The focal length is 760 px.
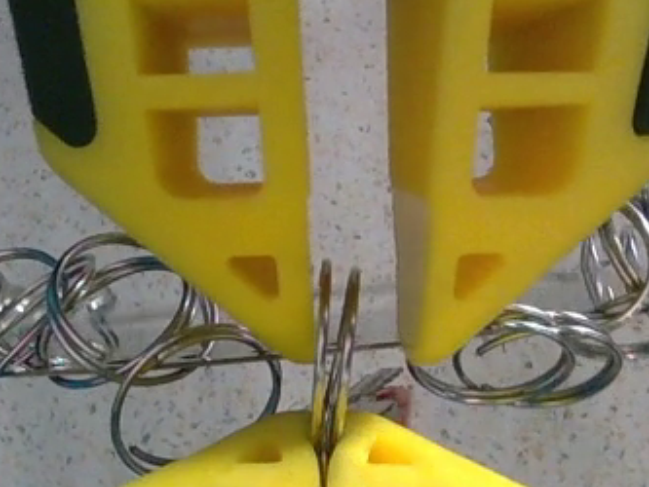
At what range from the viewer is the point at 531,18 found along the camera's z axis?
0.258 ft

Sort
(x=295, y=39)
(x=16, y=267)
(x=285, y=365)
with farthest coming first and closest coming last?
(x=16, y=267)
(x=285, y=365)
(x=295, y=39)

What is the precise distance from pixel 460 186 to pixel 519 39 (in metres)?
0.024

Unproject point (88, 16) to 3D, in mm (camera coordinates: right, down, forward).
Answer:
(-21, -20, 64)

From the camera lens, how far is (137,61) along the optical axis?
0.219 ft

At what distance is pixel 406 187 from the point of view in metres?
0.088

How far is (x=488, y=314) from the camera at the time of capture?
82 millimetres

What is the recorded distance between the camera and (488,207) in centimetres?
7.6

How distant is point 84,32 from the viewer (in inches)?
2.56

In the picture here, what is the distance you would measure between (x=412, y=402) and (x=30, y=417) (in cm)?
16.2

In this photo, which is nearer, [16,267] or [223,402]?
[223,402]

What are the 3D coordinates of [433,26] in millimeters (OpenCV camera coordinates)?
(11, -21, 72)

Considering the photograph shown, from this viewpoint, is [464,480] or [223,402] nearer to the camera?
[464,480]

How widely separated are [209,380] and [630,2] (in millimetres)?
262

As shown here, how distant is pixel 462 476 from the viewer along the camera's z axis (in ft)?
0.249

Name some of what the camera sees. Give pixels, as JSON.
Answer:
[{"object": "keyring", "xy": [336, 365]}]

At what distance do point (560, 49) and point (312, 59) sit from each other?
9.19 inches

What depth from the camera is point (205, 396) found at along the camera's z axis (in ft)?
1.006
